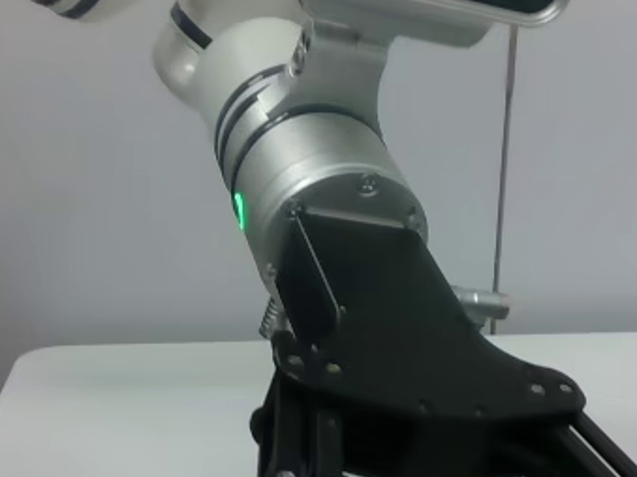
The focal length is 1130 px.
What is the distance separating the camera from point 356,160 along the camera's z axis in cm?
40.3

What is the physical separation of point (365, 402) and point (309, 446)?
2.0cm

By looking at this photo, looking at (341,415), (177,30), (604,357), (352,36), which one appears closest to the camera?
(341,415)

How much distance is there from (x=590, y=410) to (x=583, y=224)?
189 millimetres

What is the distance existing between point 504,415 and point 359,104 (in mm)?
160

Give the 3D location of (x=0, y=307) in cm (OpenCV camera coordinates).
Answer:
(-22.6, 4.9, 80.7)

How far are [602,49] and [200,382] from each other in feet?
1.133

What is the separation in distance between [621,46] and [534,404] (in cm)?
50.3

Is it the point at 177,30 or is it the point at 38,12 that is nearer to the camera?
the point at 177,30

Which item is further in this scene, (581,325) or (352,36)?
(581,325)

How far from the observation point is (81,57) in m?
0.761

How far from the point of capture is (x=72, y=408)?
669 millimetres

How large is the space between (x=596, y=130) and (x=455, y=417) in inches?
20.37

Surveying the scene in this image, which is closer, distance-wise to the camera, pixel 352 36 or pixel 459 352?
pixel 459 352

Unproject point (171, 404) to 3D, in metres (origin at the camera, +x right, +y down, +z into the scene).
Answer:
(-0.088, 0.099, 0.673)

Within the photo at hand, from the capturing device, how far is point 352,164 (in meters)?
0.399

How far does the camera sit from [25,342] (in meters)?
0.813

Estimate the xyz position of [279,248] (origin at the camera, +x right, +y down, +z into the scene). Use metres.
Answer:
(-0.014, 0.004, 0.394)

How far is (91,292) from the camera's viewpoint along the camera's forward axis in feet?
2.643

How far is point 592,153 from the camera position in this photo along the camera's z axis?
796mm

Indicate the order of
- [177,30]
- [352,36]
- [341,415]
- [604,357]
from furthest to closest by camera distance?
[604,357]
[177,30]
[352,36]
[341,415]

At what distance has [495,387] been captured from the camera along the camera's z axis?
12.80 inches

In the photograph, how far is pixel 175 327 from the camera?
81.5 cm
